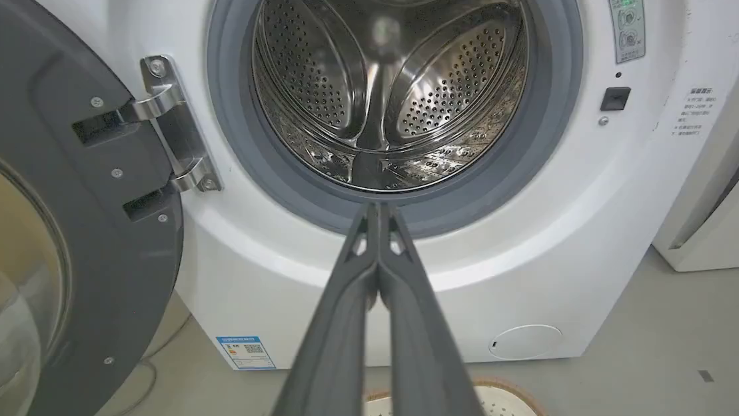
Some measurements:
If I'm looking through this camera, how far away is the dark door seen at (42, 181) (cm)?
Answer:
About 23.7 centimeters.
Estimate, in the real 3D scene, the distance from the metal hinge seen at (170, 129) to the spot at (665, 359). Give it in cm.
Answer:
About 84.2 centimeters.
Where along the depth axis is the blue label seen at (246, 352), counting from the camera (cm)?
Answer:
About 55.9 centimeters.
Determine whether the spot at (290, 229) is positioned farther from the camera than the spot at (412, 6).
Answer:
No.
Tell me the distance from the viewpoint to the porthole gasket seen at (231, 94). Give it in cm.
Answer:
About 30.2 centimeters.
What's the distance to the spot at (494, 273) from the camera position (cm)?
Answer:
About 41.5 centimeters.
